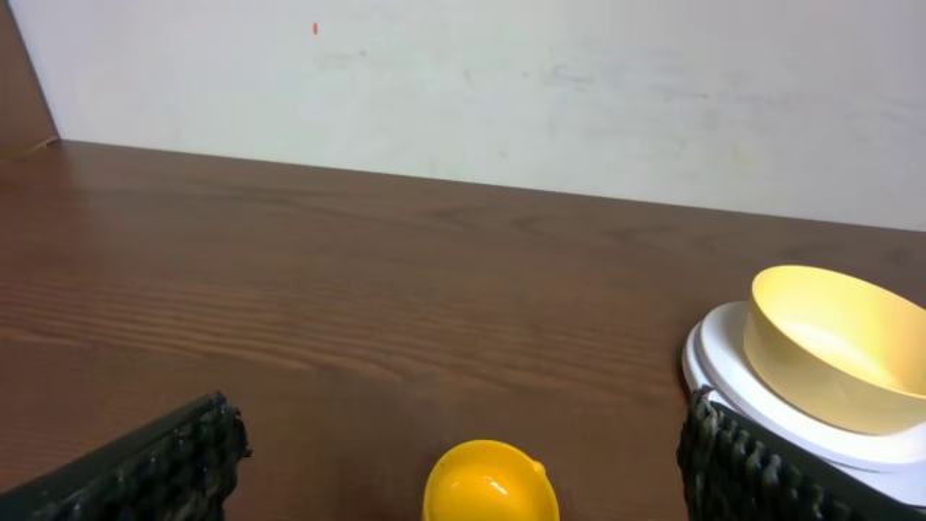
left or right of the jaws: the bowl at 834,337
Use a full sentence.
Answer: Compared with the jaws, the bowl at 834,337 is off to the right.
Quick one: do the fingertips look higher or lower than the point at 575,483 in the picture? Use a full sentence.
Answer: The fingertips are higher in the picture.
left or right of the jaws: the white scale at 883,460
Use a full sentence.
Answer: Compared with the jaws, the white scale at 883,460 is off to the right.
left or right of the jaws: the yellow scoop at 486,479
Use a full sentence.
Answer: Compared with the jaws, the yellow scoop at 486,479 is off to the right.
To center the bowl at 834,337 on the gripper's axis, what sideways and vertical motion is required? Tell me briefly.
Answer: Go 25.4 cm right and 11.7 cm down.
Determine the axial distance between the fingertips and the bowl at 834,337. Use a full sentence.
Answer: For the fingertips to be even with the bowl at 834,337, the arm must advance 19.6 cm.
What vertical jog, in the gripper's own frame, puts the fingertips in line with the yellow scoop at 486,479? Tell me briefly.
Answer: It's 13.1 cm down.
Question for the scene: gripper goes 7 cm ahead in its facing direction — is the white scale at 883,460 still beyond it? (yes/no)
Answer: Yes.
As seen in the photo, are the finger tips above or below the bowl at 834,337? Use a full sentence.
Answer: In the photo, the finger tips are below the bowl at 834,337.
